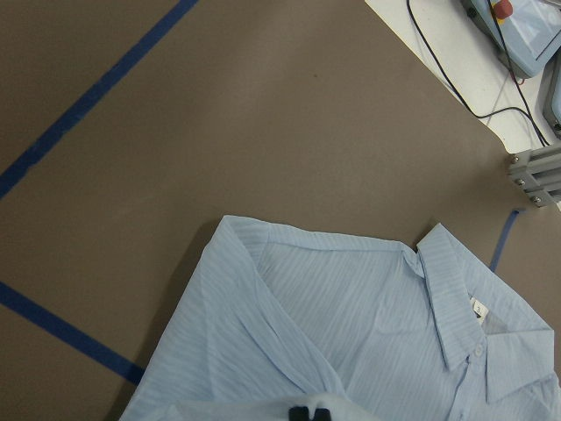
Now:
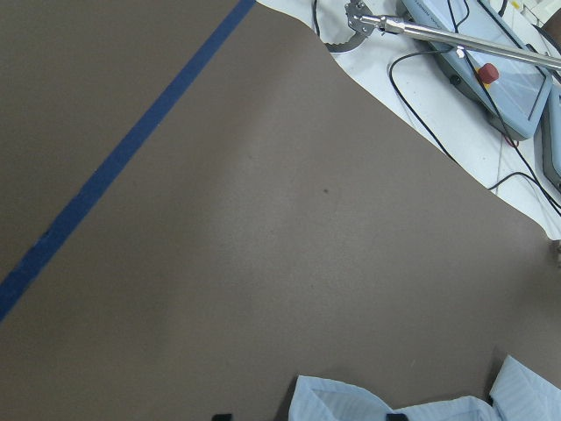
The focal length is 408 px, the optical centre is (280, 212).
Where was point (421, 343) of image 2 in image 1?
[368, 197]
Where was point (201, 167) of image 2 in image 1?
[222, 41]
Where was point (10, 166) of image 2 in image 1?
[97, 18]
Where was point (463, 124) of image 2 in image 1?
[470, 56]
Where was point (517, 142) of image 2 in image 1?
[522, 80]
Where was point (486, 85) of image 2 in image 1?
[499, 20]
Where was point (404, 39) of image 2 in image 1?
out of view
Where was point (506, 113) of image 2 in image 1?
[513, 49]
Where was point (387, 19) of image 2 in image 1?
out of view
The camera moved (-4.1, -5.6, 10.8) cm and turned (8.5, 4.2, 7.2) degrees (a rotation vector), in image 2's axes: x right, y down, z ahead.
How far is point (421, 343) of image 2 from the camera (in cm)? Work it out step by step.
In image 1: (368, 197)
Lens distortion: small
With the camera's turn undone = (368, 197) rotated by (-8.5, -4.2, -7.2) degrees = (339, 248)
Disparity in y = 248 − 343 = -95 px
Pixels from centre = 248 − 212 = 36 px
Depth = (focal length × move down − pixels from centre × move ahead) ÷ disparity = (408 × (-5.6) − 36 × 10.8) ÷ (-95) = (-2284.8 − 388.8) ÷ (-95) = -2673.6 ÷ (-95) = 28.1 cm
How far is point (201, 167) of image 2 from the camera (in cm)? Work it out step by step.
In image 1: (222, 41)
Lens distortion: small
With the camera's turn undone = (222, 41) rotated by (-8.5, -4.2, -7.2) degrees = (178, 116)
Disparity in y = 116 − 167 = -51 px
Pixels from centre = 116 − 212 = -96 px
Depth = (focal length × move down − pixels from centre × move ahead) ÷ disparity = (408 × (-5.6) − (-96) × 10.8) ÷ (-51) = (-2284.8 − (-1036.8)) ÷ (-51) = -1248 ÷ (-51) = 24.5 cm
